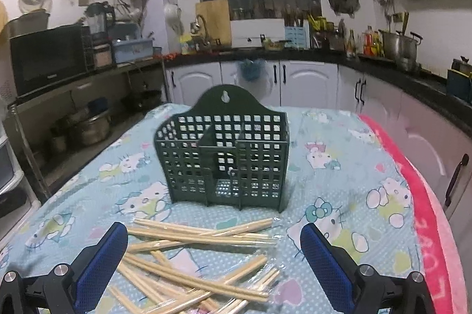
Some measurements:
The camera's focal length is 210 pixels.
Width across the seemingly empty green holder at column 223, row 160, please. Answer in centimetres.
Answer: That'd be about 18cm.
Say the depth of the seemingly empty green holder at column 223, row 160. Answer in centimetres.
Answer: The seemingly empty green holder at column 223, row 160 sits about 31cm away.
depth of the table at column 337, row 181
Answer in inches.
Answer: It's roughly 12in from the lens.
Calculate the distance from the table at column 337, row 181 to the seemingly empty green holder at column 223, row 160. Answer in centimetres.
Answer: I get 20cm.
